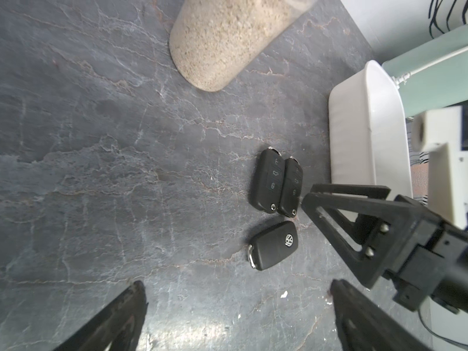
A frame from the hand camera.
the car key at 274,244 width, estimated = 0.035 metres
